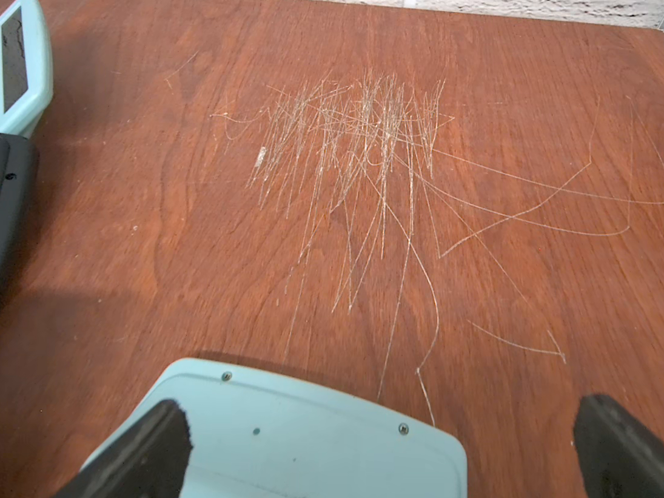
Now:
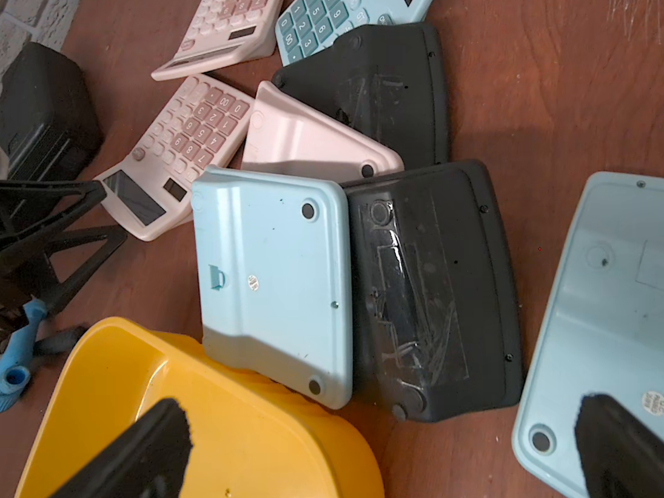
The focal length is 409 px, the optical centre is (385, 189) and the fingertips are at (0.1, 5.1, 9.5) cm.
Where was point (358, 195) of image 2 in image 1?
out of view
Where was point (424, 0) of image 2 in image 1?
[25, 111]
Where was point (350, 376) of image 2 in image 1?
out of view
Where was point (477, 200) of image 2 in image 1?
out of view
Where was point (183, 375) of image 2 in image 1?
out of view
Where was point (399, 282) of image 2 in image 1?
out of view
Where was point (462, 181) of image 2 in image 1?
out of view
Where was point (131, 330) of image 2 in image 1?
out of view
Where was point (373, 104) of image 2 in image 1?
out of view
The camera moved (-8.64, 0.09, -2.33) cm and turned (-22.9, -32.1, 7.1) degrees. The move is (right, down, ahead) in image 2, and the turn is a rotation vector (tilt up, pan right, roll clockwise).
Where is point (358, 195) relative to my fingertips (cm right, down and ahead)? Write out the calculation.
Match in image 1: out of view, so can't triangulate
Estimated depth ~ 20.9 cm
Right of the camera = (x - centre x) * depth / focal length = (358 - 385) * 20.9 / 409 = -1.4 cm
Down from the camera = (y - centre y) * depth / focal length = (195 - 189) * 20.9 / 409 = 0.3 cm
From the fingertips = (right, down, depth) - fingertips = (-1.4, 0.3, 20.9) - (0.1, 5.1, 9.5) = (-1.5, -4.8, 11.4) cm
Would the fingertips close on that exact spot? no
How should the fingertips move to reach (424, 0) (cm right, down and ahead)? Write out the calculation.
Match in image 1: (25, 111)
Lens distortion: small
Without the rotation = (25, 111) rotated by (22.9, 32.1, -7.1) degrees = (284, -8)
Disparity in x = 284 - 424 = -140 px
Pixels from centre = 284 - 385 = -101 px
Depth = (focal length * move right - pixels from centre * move ahead) / disparity = (409 * (-8.64) - (-101) * (-2.33)) / (-140) = (-3533.76 - 235.33) / (-140) = -3769.09 / (-140) = 26.9 cm
Right of the camera ~ 2.6 cm
Down from the camera ~ -11.6 cm
From the fingertips = (right, down, depth) - fingertips = (2.6, -11.6, 26.9) - (0.1, 5.1, 9.5) = (2.5, -16.7, 17.4) cm
Would the fingertips close on that exact spot? no
